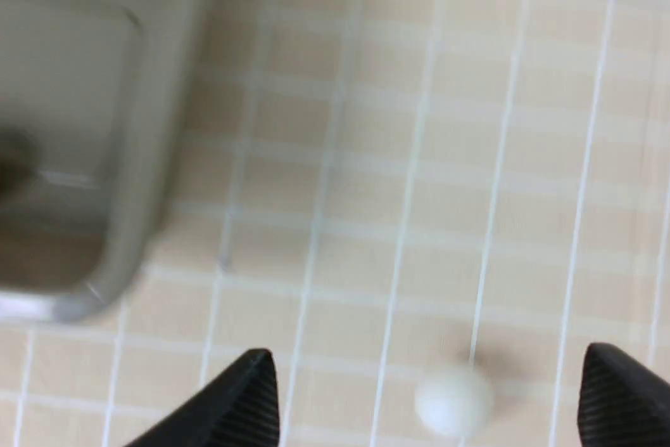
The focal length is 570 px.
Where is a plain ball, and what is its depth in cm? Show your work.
Position in the image: (455, 392)
Opposite edges: (415, 401), (493, 401)
Span in the image = 493 - 415 = 78 px
Actual span ≈ 4.2 cm
Depth = focal length · actual span / span in the image = 570 · 4.2 / 78 = 30.7 cm
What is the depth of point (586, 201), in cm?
31.6
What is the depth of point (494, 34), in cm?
32.1
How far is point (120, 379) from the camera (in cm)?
31.1
